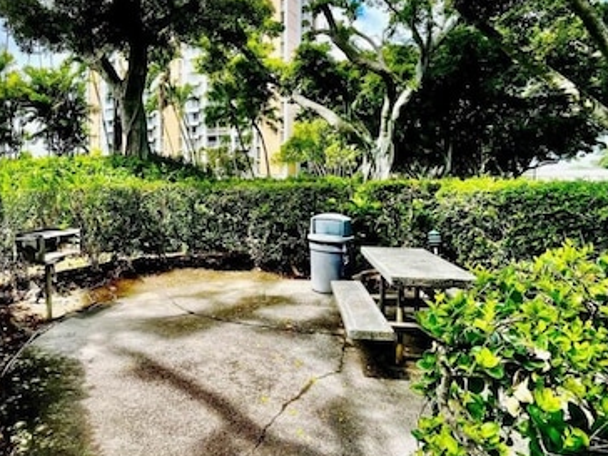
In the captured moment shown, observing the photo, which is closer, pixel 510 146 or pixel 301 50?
pixel 301 50

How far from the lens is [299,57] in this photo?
56.9 ft

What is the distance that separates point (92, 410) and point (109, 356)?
81 cm

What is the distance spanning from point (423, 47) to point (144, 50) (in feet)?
30.6

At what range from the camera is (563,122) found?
20.1 m

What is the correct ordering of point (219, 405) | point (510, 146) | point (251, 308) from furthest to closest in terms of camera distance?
point (510, 146) > point (251, 308) > point (219, 405)

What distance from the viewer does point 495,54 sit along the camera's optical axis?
16.9 metres

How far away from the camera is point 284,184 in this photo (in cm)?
681

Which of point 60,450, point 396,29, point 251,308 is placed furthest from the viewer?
point 396,29

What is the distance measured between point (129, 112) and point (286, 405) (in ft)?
39.2

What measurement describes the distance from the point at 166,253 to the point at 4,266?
2.68 m

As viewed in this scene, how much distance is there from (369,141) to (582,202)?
1052cm

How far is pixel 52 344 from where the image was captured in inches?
140

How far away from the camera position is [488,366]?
1064mm

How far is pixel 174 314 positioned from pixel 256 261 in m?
2.33

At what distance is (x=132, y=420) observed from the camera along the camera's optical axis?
262 cm

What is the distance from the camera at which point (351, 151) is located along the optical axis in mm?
19648

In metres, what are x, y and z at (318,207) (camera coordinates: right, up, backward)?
(0.15, 0.36, -6.49)

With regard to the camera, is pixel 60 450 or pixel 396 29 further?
pixel 396 29

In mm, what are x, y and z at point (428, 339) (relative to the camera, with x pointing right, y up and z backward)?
(1243, -1160, -4630)

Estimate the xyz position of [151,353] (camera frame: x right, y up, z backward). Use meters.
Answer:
(-1.45, -1.15, -3.54)

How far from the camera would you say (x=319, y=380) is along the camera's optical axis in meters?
3.39

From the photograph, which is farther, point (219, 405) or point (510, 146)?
point (510, 146)
